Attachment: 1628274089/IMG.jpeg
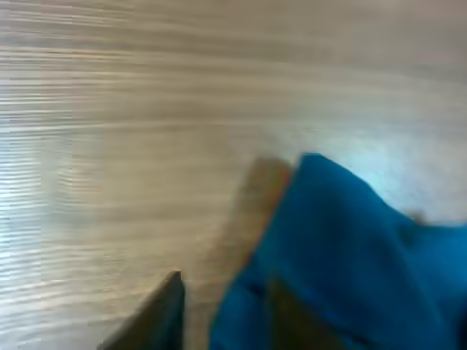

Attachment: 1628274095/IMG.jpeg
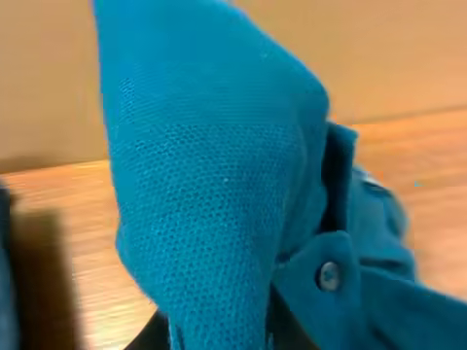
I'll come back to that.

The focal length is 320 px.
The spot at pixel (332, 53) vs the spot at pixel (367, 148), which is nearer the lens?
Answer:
spot at pixel (332, 53)
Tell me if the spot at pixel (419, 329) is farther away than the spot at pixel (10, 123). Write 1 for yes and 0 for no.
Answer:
0
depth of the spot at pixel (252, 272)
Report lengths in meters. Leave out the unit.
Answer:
0.068
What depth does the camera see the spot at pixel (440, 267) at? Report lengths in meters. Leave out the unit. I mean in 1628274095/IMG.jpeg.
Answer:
0.234
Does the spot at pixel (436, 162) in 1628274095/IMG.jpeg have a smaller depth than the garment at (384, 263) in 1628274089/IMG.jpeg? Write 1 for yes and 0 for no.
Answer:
0
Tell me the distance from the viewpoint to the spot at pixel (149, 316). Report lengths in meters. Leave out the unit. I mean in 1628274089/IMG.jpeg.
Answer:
0.066
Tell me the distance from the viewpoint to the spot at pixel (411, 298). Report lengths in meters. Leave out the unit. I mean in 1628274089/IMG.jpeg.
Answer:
0.211
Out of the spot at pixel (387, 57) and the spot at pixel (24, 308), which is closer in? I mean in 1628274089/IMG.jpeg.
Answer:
spot at pixel (24, 308)
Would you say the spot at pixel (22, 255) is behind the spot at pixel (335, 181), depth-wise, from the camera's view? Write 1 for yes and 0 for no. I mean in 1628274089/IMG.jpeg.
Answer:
0
